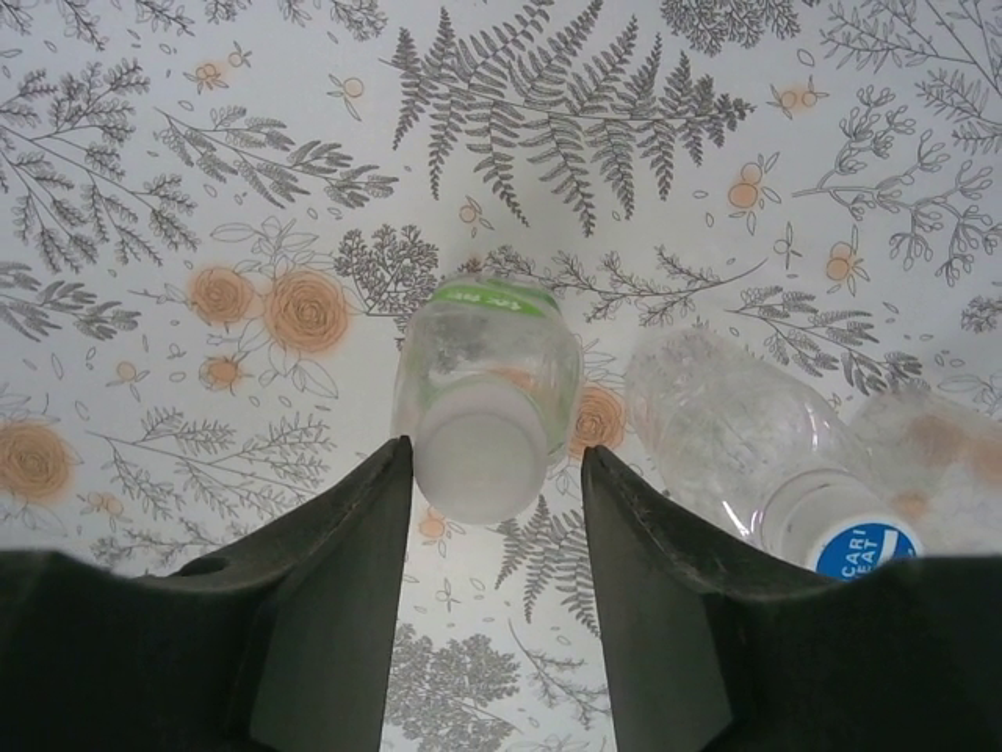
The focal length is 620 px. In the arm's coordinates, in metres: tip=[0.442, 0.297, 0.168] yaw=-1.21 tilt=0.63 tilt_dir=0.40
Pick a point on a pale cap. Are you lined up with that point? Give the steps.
Pale cap: pixel (482, 458)
Going straight down, the gripper lands at: (496, 452)
Error right in the image ≈ -0.002 m
Error up in the image ≈ 0.002 m
Image right, in the arm's axes = (cos(yaw), sin(yaw)) = (cos(-1.21), sin(-1.21)) = (0.353, -0.936)
Image up, in the arm's axes = (-sin(yaw), cos(yaw)) = (0.936, 0.353)
Move = error right * image right + error up * image up = -0.002 * (0.353, -0.936) + 0.002 * (0.936, 0.353) = (0.001, 0.003) m
Target = tip + move = (0.442, 0.297) + (0.001, 0.003) = (0.443, 0.300) m
Distance to move = sqrt(0.001^2 + 0.003^2) = 0.003 m
Lined up (within 0.02 m)? 0.003 < 0.02, so yes
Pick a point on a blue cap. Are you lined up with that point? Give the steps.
Blue cap: pixel (866, 547)
Going straight down, the gripper lands at: (496, 452)
Error right in the image ≈ 0.089 m
Error up in the image ≈ -0.021 m
Image right, in the arm's axes = (cos(yaw), sin(yaw)) = (cos(-1.21), sin(-1.21)) = (0.353, -0.936)
Image up, in the arm's axes = (-sin(yaw), cos(yaw)) = (0.936, 0.353)
Move = error right * image right + error up * image up = 0.089 * (0.353, -0.936) + (-0.021) * (0.936, 0.353) = (0.012, -0.091) m
Target = tip + move = (0.442, 0.297) + (0.012, -0.091) = (0.454, 0.206) m
Distance to move = sqrt(0.012^2 + (-0.091)^2) = 0.092 m
Lined up (within 0.02 m)? 0.092 >= 0.02, so no
